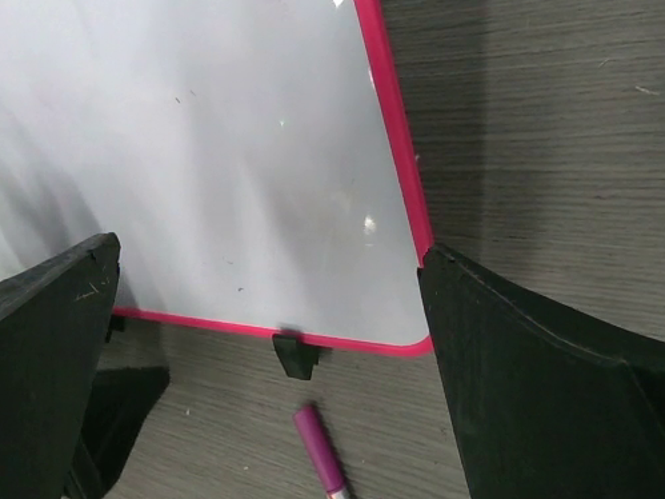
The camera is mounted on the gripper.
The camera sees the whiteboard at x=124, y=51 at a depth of 19.9 centimeters.
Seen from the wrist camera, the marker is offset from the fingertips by 2.0 centimeters right.
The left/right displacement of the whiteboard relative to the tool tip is 5.6 centimeters left.
